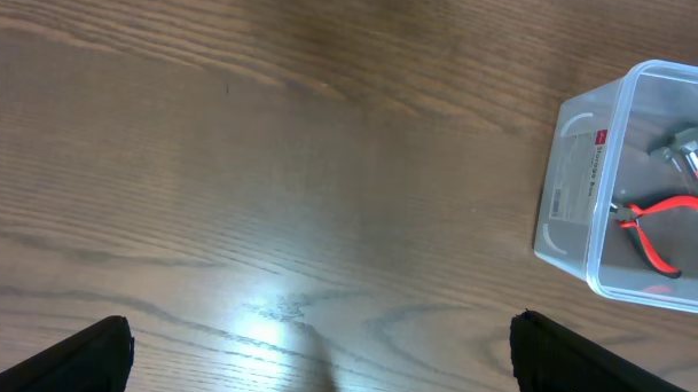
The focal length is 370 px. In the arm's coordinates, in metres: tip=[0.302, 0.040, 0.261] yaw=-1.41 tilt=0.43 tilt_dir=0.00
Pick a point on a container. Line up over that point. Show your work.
Container: at (620, 122)
Where the gripper would land: (312, 228)
Gap right in the picture: about 0.236 m
Gap up in the picture: about 0.092 m
Picture right, in the arm's axes = (cos(yaw), sin(yaw)) = (cos(-1.41), sin(-1.41)) = (0.160, -0.987)
Picture up, in the arm's axes = (-sin(yaw), cos(yaw)) = (0.987, 0.160)
Move = gap right * picture right + gap up * picture up = 0.236 * (0.160, -0.987) + 0.092 * (0.987, 0.160) = (0.129, -0.218) m
Target = tip + move = (0.302, 0.040) + (0.129, -0.218) = (0.431, -0.178) m
Length of the move = sqrt(0.129^2 + (-0.218)^2) = 0.253 m
Lined up to begin with (within 0.02 m)? 0.253 >= 0.02, so no
